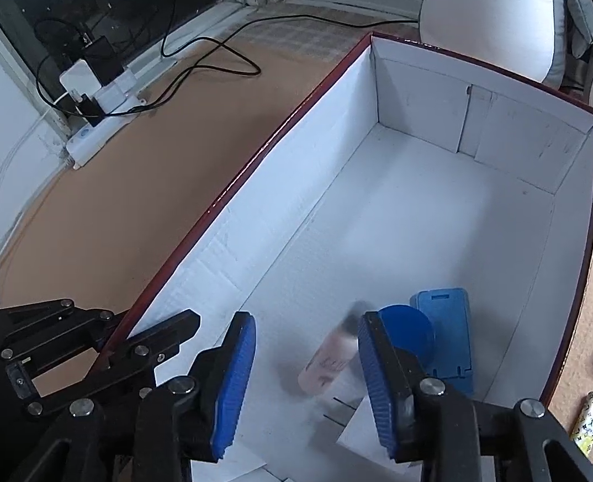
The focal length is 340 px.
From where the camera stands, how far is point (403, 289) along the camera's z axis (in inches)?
9.26

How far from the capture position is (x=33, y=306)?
5.89 inches

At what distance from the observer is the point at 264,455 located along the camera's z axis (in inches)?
7.86

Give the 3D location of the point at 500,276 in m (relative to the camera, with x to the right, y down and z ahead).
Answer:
(0.152, 0.027, 0.221)

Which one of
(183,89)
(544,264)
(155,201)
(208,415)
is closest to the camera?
(208,415)

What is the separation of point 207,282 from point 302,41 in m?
0.387

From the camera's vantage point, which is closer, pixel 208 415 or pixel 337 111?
pixel 208 415

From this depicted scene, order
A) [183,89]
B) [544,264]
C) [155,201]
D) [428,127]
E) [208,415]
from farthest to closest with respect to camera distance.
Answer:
1. [183,89]
2. [155,201]
3. [428,127]
4. [544,264]
5. [208,415]

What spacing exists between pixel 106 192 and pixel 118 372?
0.294m

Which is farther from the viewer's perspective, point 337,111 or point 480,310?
point 337,111

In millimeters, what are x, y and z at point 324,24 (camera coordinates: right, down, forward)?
(41, -329, 441)

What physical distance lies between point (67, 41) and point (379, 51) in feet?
1.341

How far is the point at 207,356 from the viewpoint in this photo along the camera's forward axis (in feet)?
0.307

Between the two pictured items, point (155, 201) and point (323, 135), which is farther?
point (155, 201)

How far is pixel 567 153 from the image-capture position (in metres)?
0.197

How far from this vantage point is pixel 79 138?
388mm

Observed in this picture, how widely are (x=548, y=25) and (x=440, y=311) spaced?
0.965 ft

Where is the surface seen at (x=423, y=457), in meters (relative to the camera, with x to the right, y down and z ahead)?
(0.029, 0.051, 0.064)

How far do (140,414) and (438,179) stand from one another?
27.5cm

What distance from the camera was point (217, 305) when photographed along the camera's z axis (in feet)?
0.739

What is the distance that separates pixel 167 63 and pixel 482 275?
0.527 metres

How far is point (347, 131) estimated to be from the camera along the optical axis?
0.269 meters

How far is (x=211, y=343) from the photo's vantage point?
24.0cm
